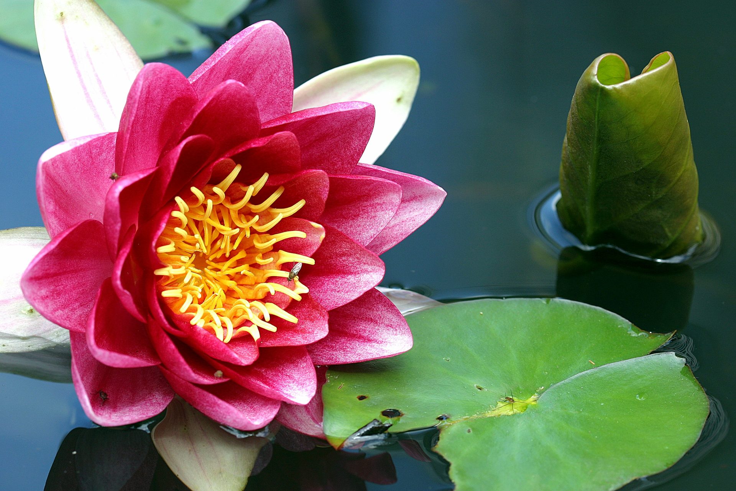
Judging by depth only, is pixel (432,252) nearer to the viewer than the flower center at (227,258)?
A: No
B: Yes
A

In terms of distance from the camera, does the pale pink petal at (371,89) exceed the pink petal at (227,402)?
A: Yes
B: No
A

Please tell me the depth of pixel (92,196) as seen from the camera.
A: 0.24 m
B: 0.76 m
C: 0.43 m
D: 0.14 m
A

